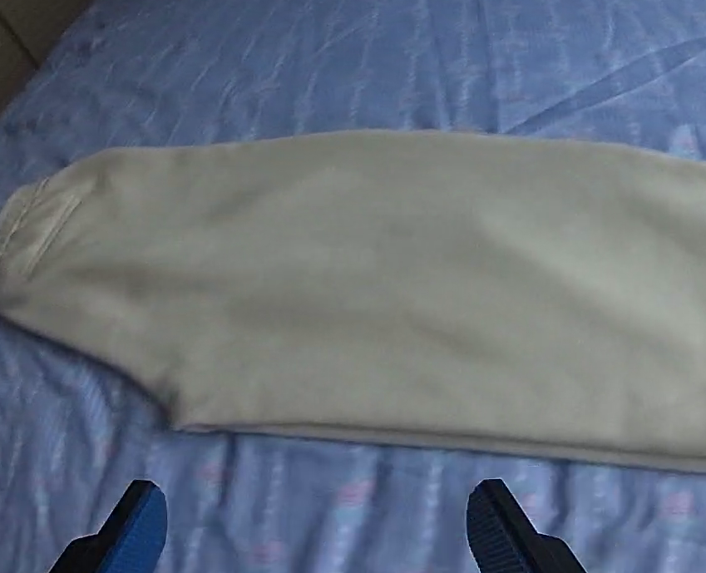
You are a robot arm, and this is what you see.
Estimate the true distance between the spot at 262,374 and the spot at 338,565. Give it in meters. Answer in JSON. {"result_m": 0.13}
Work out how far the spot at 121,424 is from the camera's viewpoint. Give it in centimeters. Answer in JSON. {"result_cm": 36}
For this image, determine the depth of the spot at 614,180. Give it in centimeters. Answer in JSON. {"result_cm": 35}
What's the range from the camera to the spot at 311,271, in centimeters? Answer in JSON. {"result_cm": 36}
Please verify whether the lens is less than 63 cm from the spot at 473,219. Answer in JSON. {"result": true}
